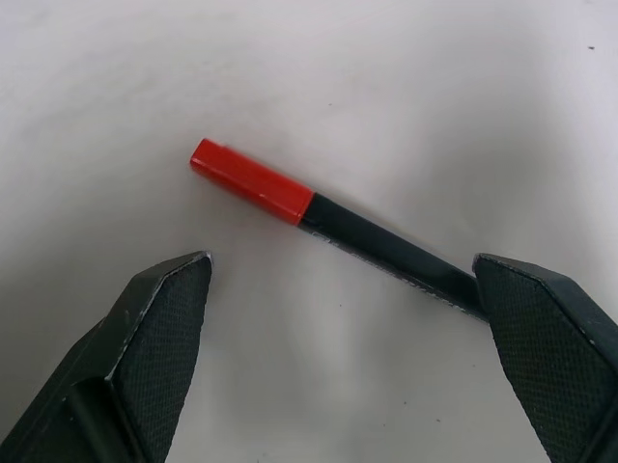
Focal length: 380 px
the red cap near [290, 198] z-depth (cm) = 11.0
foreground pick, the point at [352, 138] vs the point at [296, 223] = point at [296, 223]
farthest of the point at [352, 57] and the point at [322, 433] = point at [352, 57]
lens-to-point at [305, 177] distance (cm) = 12.6
